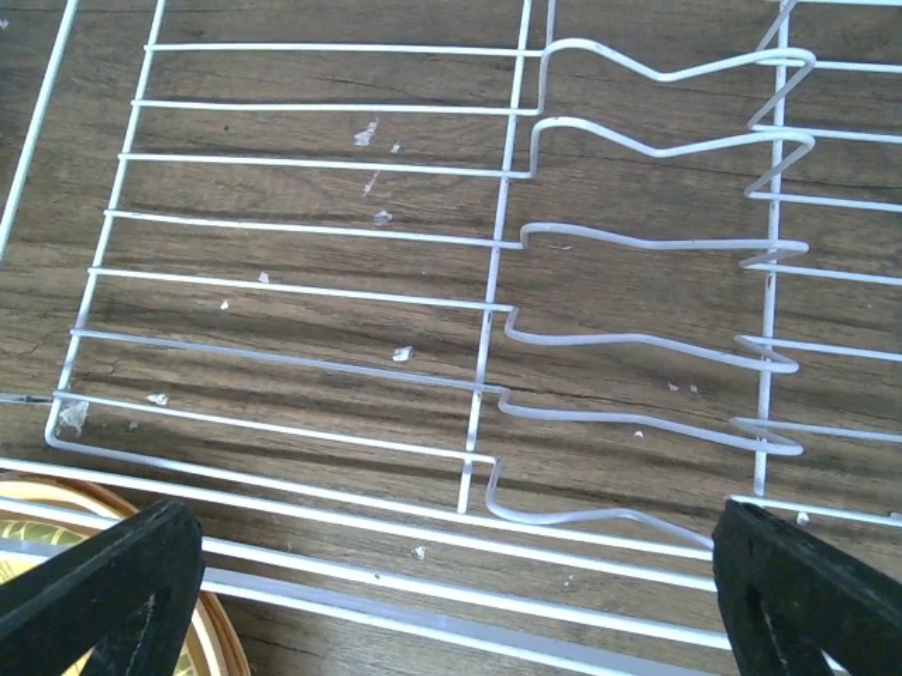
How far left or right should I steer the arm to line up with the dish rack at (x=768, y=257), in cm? right 13.6
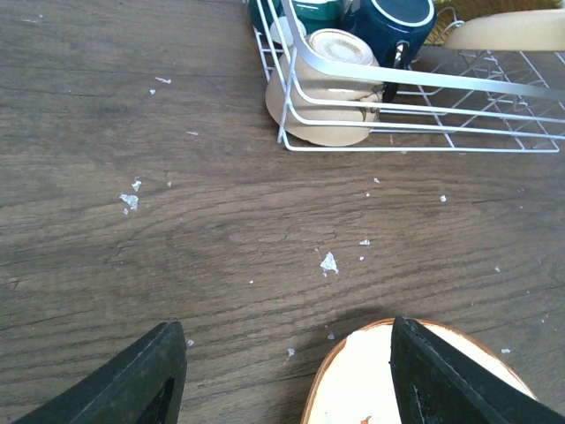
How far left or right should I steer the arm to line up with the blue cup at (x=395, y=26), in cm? right 10.1
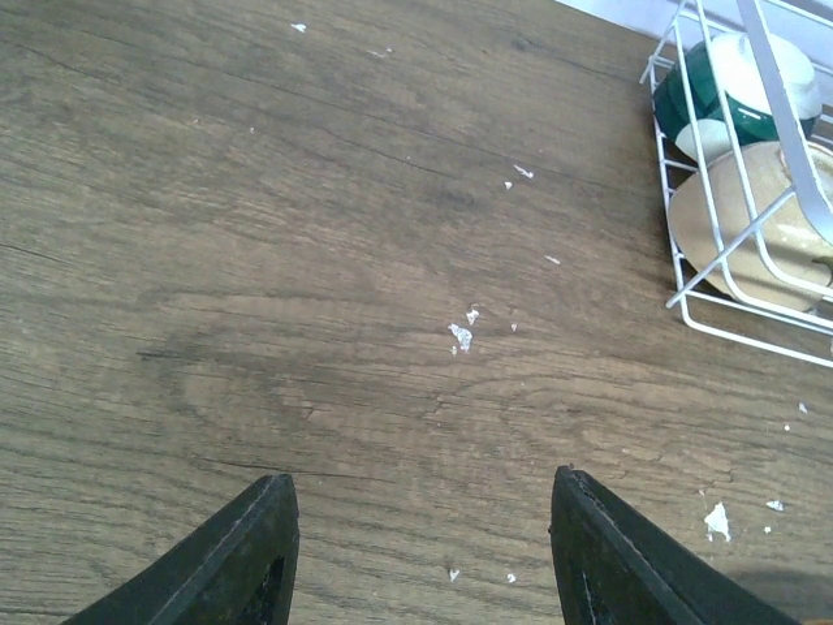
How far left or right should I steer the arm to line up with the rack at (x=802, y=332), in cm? right 26.3
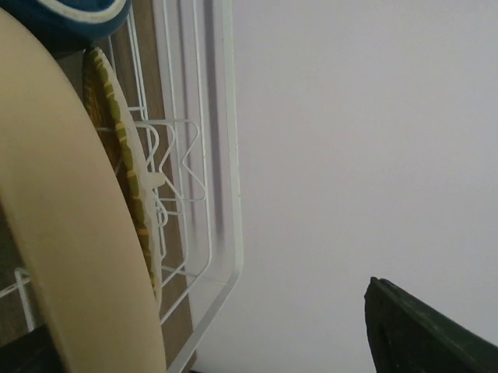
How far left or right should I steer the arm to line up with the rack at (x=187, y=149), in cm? left 8.1
